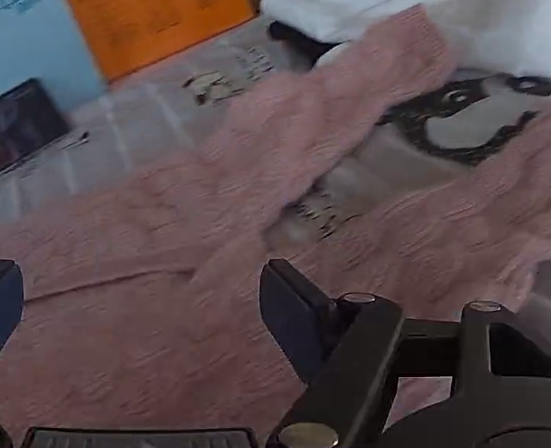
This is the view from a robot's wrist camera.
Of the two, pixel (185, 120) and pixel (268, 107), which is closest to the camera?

pixel (268, 107)

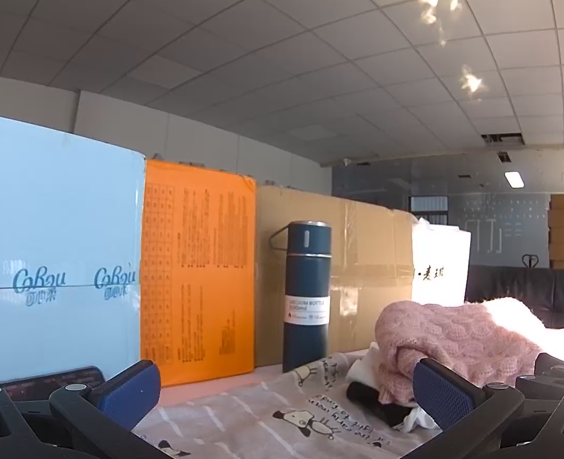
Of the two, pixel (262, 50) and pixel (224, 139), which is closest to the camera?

pixel (262, 50)

